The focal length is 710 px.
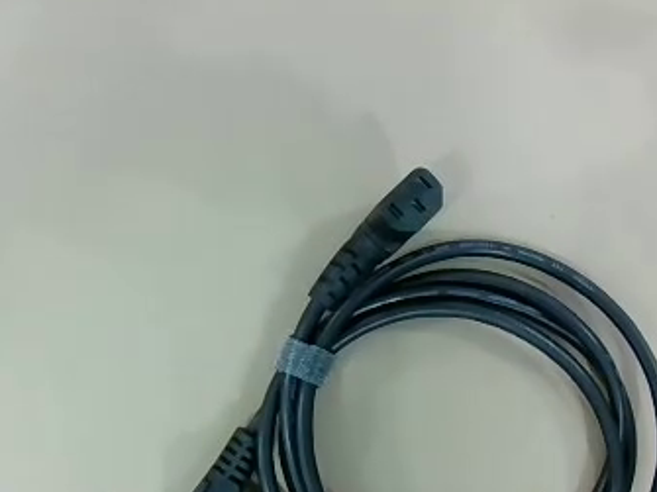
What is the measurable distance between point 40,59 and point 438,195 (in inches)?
6.71

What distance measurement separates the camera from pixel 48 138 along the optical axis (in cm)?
27.0

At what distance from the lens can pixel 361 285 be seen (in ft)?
0.823

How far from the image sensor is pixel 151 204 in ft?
0.880

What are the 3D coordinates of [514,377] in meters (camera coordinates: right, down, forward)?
(0.072, 0.050, 0.265)

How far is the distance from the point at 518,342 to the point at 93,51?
0.670 feet

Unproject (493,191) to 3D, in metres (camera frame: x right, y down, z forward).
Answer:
(0.063, -0.022, 0.269)

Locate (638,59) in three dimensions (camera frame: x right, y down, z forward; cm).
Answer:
(12.8, -8.0, 27.2)

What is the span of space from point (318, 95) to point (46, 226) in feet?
0.389

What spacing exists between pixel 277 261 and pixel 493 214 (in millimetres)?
84

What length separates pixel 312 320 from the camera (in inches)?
9.70

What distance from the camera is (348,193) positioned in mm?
269

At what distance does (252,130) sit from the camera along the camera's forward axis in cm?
27.0

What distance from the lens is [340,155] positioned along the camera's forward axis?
269mm

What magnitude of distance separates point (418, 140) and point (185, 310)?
4.34 inches

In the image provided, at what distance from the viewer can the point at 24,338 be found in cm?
26.6

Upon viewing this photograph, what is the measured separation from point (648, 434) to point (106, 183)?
240 millimetres

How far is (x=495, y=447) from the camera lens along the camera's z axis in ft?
0.866
